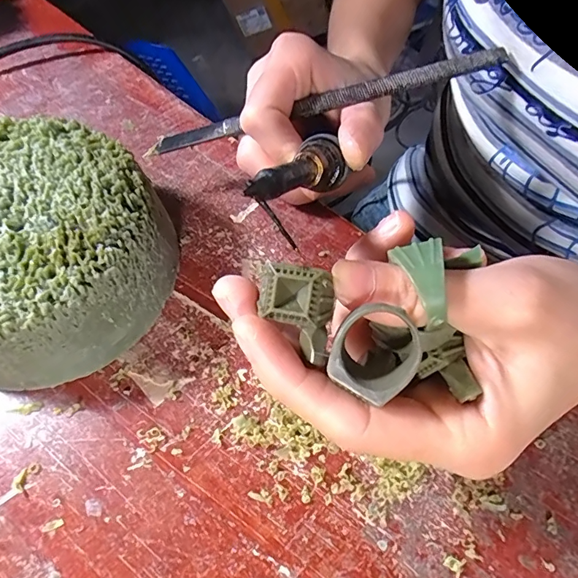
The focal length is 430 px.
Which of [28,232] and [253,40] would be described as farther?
[253,40]

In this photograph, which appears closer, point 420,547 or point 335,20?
point 420,547

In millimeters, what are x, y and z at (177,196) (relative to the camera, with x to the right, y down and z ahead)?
(-58, -47, 222)

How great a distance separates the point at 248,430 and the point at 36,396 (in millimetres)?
84

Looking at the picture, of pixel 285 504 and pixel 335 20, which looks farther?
pixel 335 20

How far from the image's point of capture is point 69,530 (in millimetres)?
146

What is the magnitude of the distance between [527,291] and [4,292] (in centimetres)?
16.2

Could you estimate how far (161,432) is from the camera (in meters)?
0.163

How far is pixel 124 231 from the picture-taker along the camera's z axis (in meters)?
0.160

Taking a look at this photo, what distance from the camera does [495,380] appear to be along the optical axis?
12.3cm

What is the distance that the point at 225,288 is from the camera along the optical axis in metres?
0.126

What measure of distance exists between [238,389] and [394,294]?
81 mm

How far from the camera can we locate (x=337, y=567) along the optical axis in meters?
0.144

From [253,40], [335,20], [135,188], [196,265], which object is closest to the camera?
[135,188]

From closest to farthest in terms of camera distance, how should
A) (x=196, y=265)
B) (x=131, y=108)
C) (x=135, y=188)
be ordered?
(x=135, y=188) → (x=196, y=265) → (x=131, y=108)

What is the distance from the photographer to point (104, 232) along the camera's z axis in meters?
0.156

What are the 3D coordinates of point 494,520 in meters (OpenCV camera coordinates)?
(0.073, 0.082, 0.153)

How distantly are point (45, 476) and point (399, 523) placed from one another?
12.7 cm

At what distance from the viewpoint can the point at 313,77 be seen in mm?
196

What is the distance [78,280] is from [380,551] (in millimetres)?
138

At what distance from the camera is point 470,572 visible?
5.71 inches

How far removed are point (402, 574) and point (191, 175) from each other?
0.654 ft

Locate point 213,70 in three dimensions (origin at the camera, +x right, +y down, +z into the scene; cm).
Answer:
(-25.8, -75.0, 148.4)
